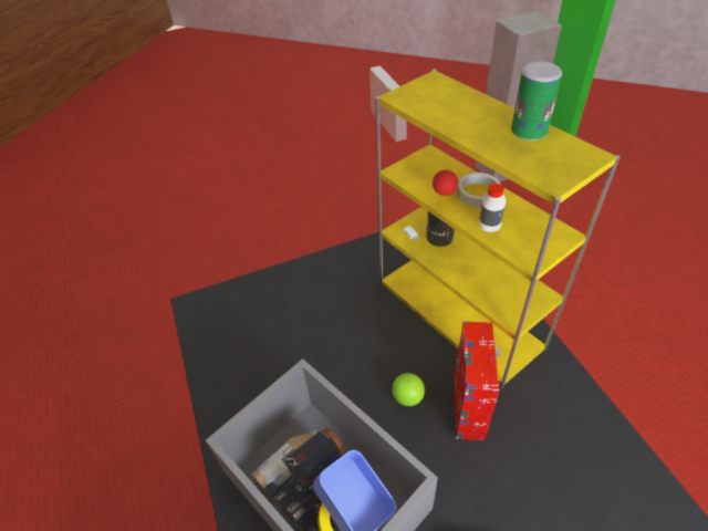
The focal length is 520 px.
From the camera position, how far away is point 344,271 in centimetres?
156.4

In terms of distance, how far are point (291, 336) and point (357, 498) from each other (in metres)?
0.529

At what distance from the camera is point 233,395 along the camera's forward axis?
1299 mm

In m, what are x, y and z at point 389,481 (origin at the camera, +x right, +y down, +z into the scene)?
(0.078, 0.469, 1.132)

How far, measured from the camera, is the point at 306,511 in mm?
1011

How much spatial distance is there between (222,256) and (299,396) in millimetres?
1511

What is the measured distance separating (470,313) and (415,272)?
0.683ft

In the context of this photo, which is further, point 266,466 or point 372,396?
point 372,396

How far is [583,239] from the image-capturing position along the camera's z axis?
1045 mm

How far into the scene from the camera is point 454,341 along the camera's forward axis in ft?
4.449

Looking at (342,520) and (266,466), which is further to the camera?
(266,466)

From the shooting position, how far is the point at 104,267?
2.575 m

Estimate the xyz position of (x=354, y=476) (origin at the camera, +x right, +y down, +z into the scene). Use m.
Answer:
(0.001, 0.404, 0.999)

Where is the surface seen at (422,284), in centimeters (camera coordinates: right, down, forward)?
(19.5, 5.5, 149.3)

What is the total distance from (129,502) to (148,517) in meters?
0.092

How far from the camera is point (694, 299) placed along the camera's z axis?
2.248 metres

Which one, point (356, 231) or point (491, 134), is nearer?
point (491, 134)

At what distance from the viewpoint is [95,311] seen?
2.383 m

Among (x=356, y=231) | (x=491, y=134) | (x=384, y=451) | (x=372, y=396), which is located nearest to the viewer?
(x=491, y=134)

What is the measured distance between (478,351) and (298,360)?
1.622 feet

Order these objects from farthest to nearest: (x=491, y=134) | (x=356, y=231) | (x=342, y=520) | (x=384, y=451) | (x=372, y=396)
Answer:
(x=356, y=231) → (x=372, y=396) → (x=384, y=451) → (x=491, y=134) → (x=342, y=520)

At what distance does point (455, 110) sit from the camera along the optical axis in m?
1.041

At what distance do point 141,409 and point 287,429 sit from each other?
1061 mm
